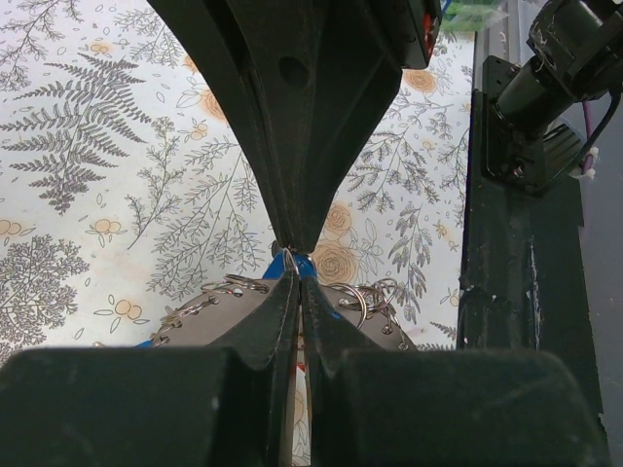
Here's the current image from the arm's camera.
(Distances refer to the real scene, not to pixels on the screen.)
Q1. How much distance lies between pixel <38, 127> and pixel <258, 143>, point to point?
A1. about 25 cm

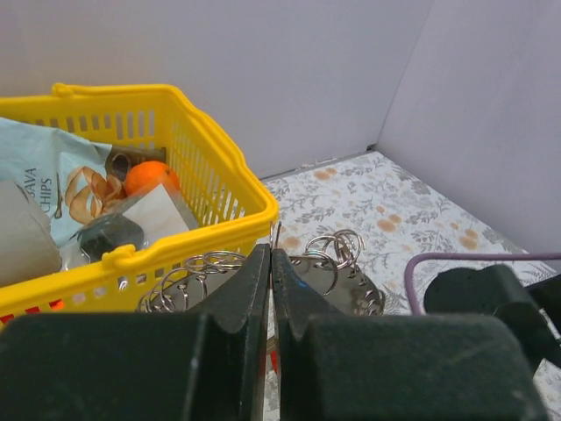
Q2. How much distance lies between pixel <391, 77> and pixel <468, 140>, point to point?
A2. about 25 cm

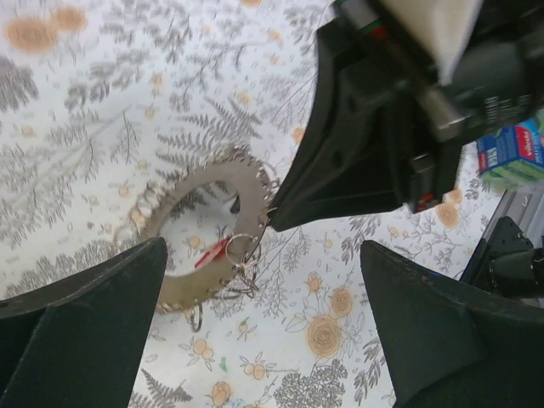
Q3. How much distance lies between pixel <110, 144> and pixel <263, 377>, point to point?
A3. about 26 cm

